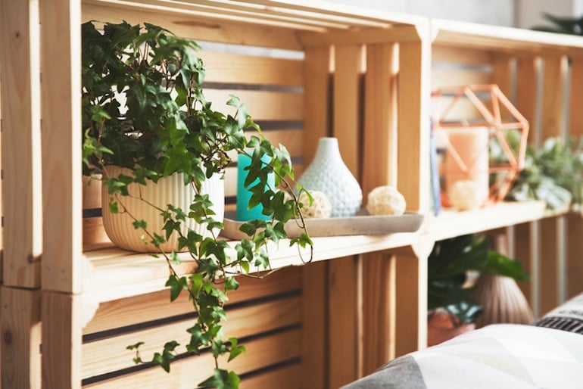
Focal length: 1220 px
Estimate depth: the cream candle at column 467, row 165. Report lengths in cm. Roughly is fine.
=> The camera is separated from the cream candle at column 467, row 165 by 210 centimetres.
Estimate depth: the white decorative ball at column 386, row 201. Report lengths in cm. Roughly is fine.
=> The camera is separated from the white decorative ball at column 386, row 201 by 175 centimetres.
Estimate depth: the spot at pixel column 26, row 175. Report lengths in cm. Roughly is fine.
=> The camera is separated from the spot at pixel column 26, row 175 by 145 centimetres.
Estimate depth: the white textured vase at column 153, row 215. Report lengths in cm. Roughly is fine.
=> The camera is separated from the white textured vase at column 153, row 215 by 154 centimetres.
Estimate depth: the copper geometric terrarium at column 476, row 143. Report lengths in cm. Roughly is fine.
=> The camera is separated from the copper geometric terrarium at column 476, row 143 by 210 centimetres.
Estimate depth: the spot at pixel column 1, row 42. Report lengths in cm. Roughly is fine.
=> The camera is separated from the spot at pixel column 1, row 42 by 147 centimetres.
